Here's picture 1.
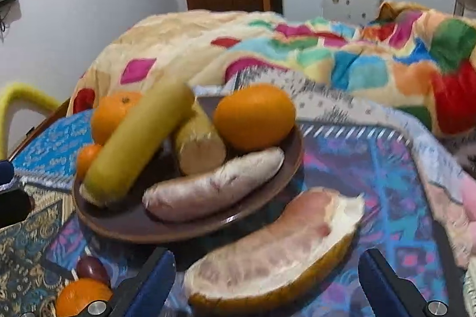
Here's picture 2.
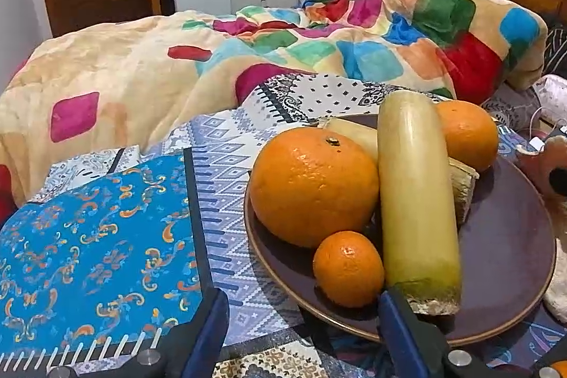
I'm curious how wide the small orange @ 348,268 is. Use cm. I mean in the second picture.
3cm, roughly.
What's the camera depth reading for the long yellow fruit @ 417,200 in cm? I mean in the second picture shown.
About 13cm.
